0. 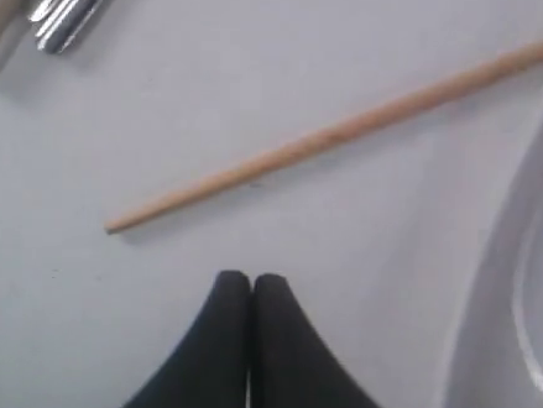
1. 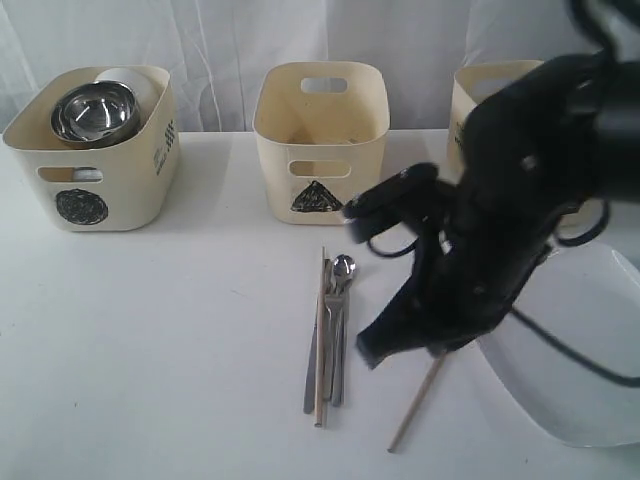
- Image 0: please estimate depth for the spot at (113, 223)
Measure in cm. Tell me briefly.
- Maybe 22.7 centimeters.
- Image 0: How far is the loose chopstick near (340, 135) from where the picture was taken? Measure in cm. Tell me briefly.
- Estimated at 23.2 centimeters.
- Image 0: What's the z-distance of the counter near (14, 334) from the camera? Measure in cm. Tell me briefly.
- Maybe 23.2 centimeters.
